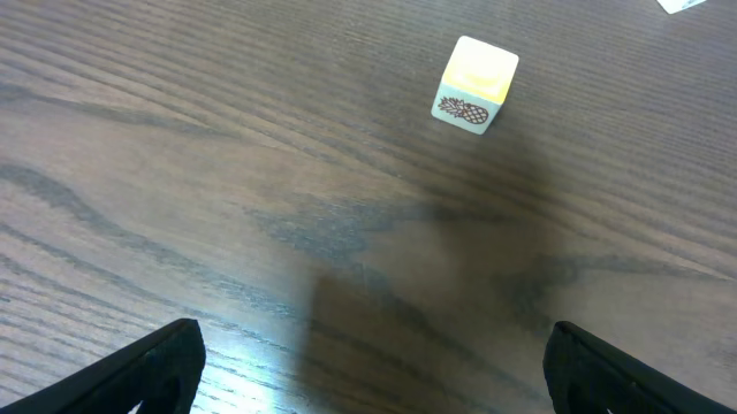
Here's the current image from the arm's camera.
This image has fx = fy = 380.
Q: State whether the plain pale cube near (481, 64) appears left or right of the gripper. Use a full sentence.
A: Relative to the gripper, the plain pale cube near (481, 64) is on the right.
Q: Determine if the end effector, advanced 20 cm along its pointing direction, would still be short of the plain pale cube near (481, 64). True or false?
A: False.
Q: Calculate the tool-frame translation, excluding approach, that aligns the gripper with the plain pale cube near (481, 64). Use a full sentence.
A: To center the plain pale cube near (481, 64) on the tool axis, the gripper moves 5.1 cm to the right and 5.6 cm up.
